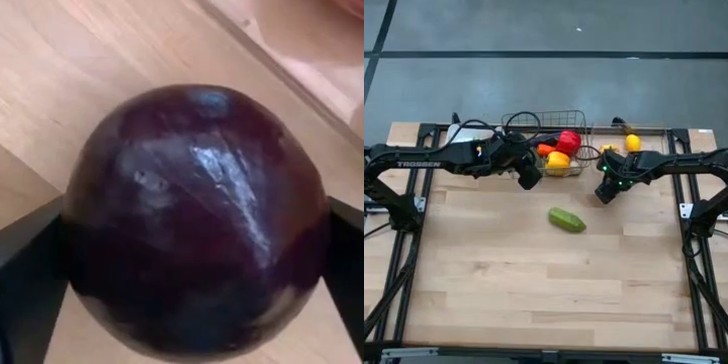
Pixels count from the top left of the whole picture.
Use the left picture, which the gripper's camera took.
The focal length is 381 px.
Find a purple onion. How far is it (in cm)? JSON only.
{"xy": [195, 218], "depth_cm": 7.5}
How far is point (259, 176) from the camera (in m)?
0.077
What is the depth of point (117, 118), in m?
0.085
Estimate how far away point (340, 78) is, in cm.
12.5
